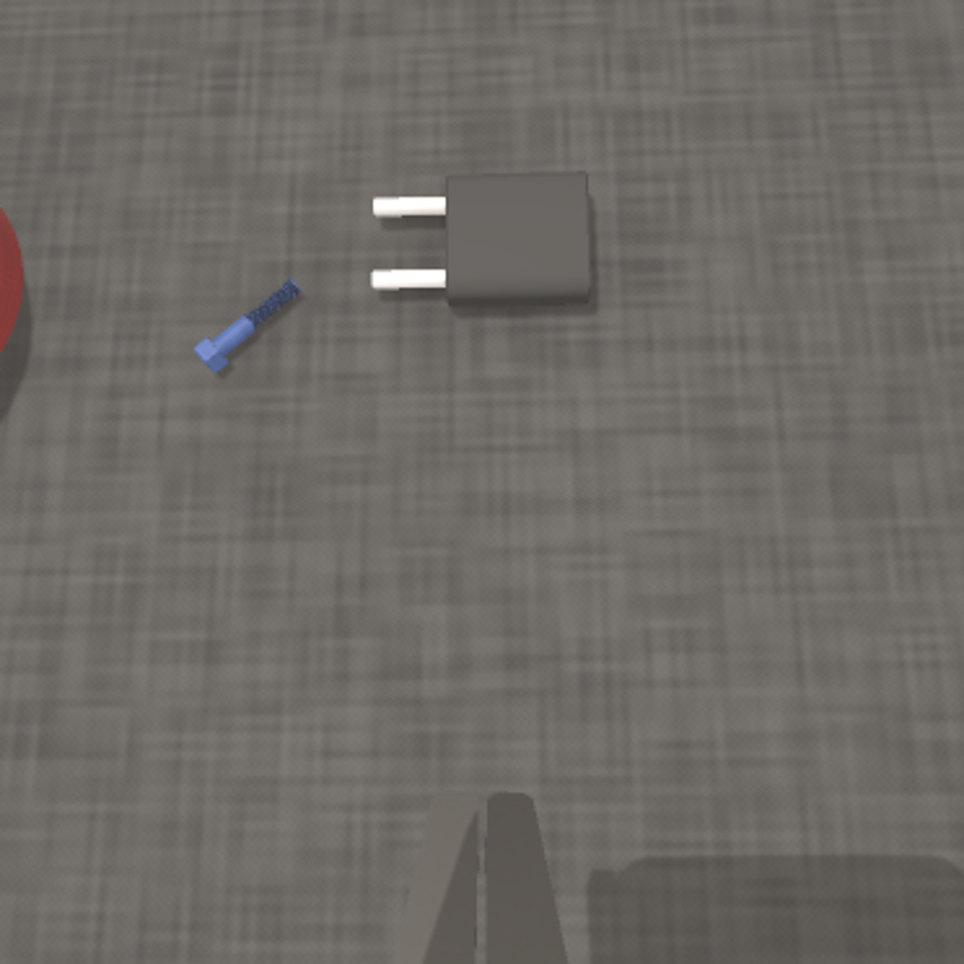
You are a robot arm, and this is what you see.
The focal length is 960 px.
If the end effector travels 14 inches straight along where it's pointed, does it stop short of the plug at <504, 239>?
No.
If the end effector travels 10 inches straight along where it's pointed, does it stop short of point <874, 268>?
No.
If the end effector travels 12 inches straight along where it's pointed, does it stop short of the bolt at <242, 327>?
No.
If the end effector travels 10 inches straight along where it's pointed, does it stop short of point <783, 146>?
No.
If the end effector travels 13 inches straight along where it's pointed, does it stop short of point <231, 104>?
No.
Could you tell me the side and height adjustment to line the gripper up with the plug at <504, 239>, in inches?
0.1 inches right, 0.8 inches up.
